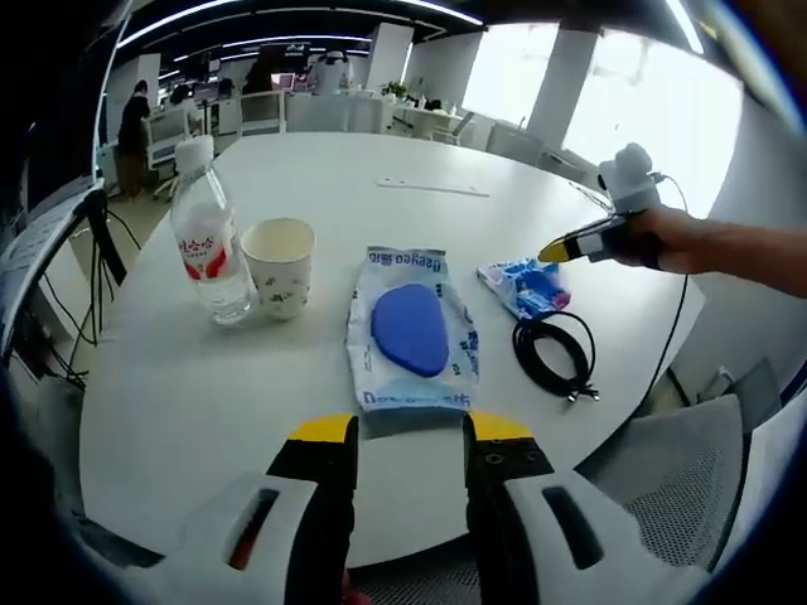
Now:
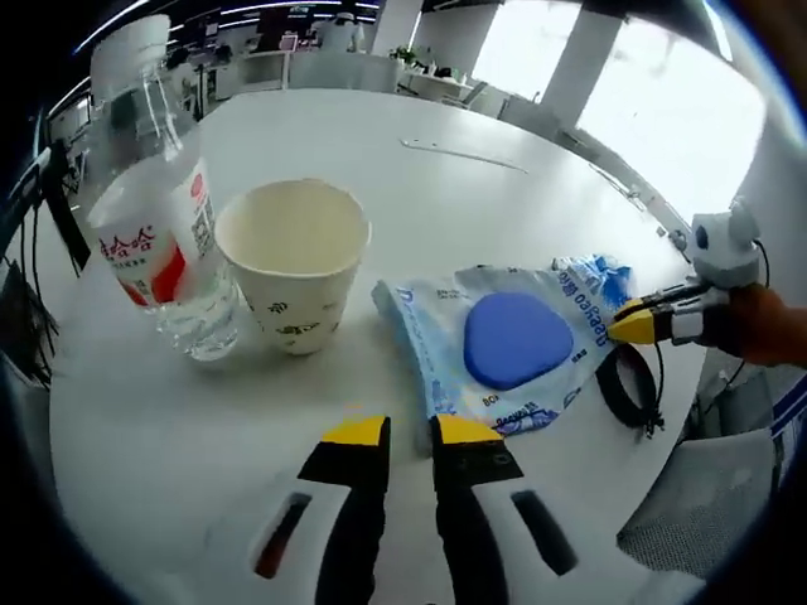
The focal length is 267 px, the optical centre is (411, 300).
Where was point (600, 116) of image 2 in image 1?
[585, 135]
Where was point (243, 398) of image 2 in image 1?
[247, 344]
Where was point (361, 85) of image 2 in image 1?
[352, 123]
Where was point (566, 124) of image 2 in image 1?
[551, 146]
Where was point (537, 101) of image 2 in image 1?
[524, 126]
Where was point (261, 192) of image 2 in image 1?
[264, 223]
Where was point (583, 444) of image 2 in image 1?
[495, 398]
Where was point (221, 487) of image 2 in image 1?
[222, 396]
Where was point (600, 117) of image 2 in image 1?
[585, 136]
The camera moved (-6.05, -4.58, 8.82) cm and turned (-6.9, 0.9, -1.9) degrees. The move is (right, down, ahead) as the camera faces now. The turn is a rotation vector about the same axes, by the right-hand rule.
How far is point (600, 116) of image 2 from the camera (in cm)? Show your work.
Same point in image 1: (585, 135)
Lens distortion: too large to triangulate
Depth ≈ 169.3 cm
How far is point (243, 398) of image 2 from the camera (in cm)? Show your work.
Same point in image 1: (247, 344)
Lens distortion: too large to triangulate
Depth ≈ 12.2 cm
